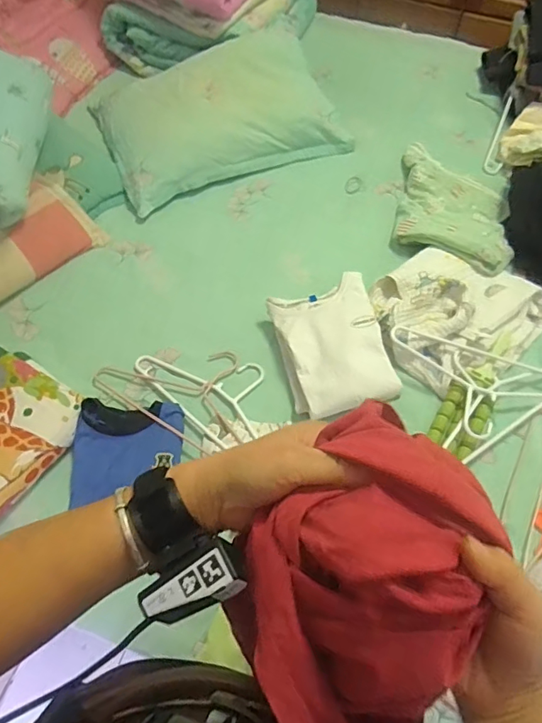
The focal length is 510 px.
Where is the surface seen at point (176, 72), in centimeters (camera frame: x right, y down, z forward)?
(-23.7, -72.9, 127.5)

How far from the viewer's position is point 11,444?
0.833 meters

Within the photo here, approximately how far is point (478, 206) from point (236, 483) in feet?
3.574

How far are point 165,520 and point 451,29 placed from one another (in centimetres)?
220.3

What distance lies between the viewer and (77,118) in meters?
1.345

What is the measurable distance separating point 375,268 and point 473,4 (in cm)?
137.5

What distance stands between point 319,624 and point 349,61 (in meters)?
1.606

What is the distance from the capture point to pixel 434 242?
1110 mm

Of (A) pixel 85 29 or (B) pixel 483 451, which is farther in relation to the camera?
(A) pixel 85 29

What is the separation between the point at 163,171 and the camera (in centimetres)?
121.2

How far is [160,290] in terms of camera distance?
3.623 feet

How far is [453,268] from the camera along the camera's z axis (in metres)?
1.090

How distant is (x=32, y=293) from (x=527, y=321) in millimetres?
1040

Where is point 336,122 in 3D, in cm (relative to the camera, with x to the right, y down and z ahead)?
(16.7, -61.3, 130.0)

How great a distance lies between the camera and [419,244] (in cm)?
113.8

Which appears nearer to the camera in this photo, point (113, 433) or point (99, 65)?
point (113, 433)

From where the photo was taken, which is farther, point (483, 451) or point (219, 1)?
point (219, 1)

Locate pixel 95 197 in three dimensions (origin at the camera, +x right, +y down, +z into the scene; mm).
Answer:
(-418, -391, 1206)

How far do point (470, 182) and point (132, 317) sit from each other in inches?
34.54

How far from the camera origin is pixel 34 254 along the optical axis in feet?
3.533

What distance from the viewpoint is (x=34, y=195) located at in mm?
1117

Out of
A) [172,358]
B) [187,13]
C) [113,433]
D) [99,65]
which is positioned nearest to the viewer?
[113,433]

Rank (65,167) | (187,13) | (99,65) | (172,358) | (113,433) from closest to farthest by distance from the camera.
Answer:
1. (113,433)
2. (172,358)
3. (65,167)
4. (187,13)
5. (99,65)
